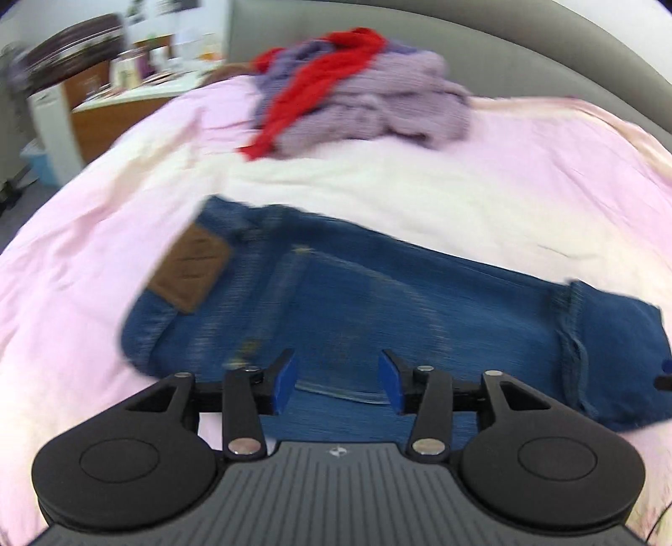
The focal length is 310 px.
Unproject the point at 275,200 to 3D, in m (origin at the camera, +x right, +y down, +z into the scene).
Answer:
(-0.075, -0.096, 0.359)

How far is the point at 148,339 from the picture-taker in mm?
209

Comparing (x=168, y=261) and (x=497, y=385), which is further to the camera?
(x=168, y=261)

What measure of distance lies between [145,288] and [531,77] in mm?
1008

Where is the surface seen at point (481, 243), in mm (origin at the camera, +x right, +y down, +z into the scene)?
(175, -45, 350)

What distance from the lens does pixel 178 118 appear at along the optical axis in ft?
1.558

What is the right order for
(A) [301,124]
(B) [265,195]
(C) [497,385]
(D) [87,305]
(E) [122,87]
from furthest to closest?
1. (E) [122,87]
2. (A) [301,124]
3. (B) [265,195]
4. (D) [87,305]
5. (C) [497,385]

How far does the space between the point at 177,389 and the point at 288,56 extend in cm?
62.3

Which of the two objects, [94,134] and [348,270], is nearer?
[348,270]

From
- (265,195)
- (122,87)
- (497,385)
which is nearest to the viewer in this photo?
(497,385)

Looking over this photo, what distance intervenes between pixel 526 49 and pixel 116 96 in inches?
53.64

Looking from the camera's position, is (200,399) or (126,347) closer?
(200,399)

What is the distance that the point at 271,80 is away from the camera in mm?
506

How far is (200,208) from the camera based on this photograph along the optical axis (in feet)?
0.827

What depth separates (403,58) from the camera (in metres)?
0.458

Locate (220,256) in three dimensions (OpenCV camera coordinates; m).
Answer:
(-0.099, -0.020, 0.249)

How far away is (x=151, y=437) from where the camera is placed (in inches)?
2.16

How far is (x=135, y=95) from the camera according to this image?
29.49 inches

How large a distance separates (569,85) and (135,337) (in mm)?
1126

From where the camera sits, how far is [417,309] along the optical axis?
0.270 meters

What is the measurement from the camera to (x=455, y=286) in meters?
0.293

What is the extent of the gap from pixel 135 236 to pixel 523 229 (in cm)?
50.4

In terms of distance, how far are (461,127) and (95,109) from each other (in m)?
1.194
